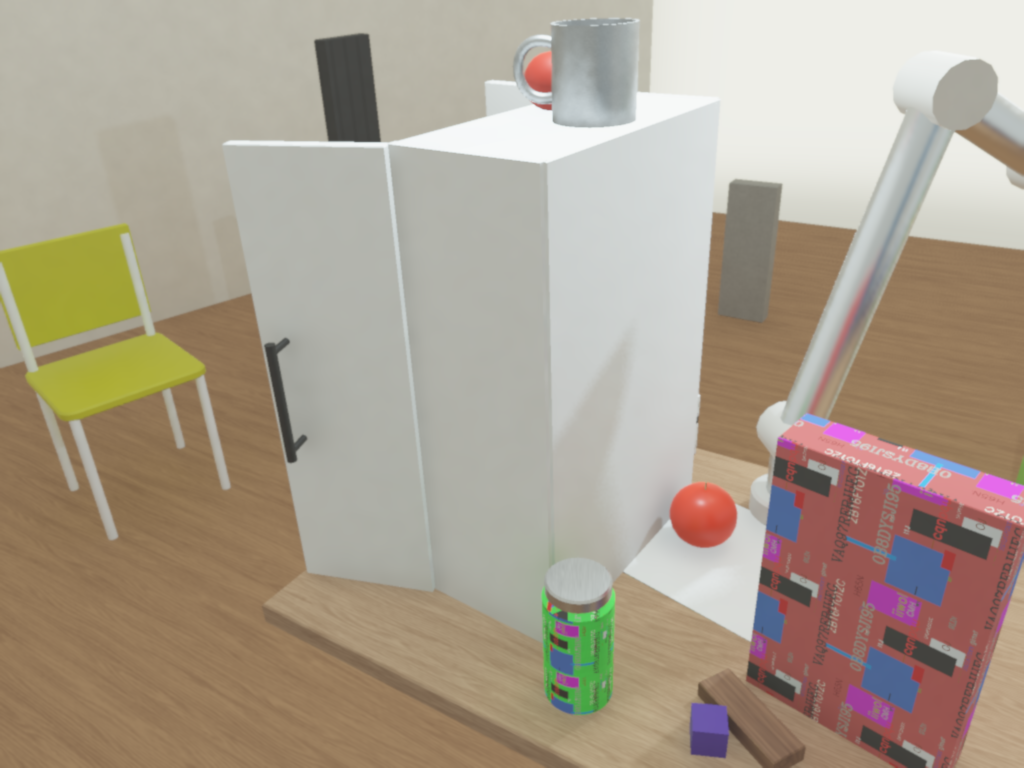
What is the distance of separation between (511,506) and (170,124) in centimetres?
374.0

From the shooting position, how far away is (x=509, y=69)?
5.172 meters

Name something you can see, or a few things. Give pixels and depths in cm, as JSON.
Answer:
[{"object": "block", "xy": [752, 721], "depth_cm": 75.0}, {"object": "jar", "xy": [578, 635], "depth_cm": 73.3}]

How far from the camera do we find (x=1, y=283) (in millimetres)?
2470

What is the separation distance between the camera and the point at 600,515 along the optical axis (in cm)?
87.3

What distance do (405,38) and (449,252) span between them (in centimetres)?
432.0

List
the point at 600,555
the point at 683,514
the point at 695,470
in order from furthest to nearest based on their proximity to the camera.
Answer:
the point at 695,470 → the point at 683,514 → the point at 600,555

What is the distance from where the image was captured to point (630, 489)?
921 millimetres

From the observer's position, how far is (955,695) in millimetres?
655

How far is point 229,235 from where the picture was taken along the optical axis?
4.269 metres

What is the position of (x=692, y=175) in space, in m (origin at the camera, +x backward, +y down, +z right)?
(-0.846, -0.216, 0.187)

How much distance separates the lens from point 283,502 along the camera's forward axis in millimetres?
2714

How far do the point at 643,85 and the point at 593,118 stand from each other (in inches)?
226.83

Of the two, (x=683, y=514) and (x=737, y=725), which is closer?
(x=737, y=725)

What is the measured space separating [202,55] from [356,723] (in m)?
3.271

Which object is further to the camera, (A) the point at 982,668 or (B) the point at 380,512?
(B) the point at 380,512

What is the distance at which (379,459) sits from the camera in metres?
0.871

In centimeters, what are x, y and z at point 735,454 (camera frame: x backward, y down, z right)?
(-286.3, 24.7, 78.3)
